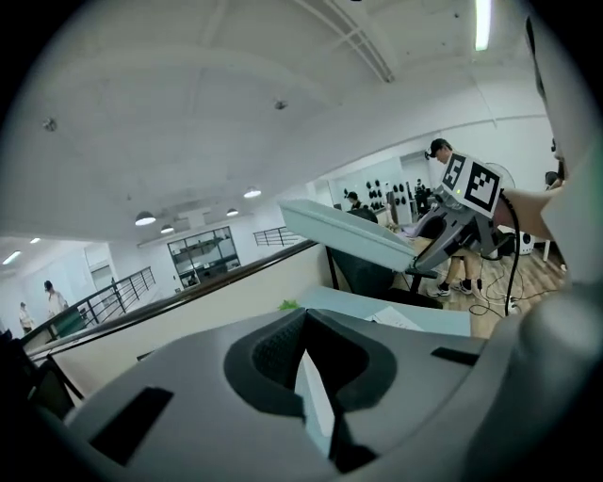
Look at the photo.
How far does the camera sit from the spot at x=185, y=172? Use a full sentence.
In this image, the depth of the spot at x=185, y=172 is roughly 322.8 cm.
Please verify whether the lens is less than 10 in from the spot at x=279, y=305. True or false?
false
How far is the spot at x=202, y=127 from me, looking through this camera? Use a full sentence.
From the lens, the spot at x=202, y=127 is about 211.5 cm away.
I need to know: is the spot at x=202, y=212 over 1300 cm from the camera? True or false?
false
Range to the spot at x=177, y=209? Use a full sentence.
The spot at x=177, y=209 has a depth from the camera of 483.5 cm.
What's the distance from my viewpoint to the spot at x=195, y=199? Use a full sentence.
The z-distance from the camera to the spot at x=195, y=199 is 503.3 cm.
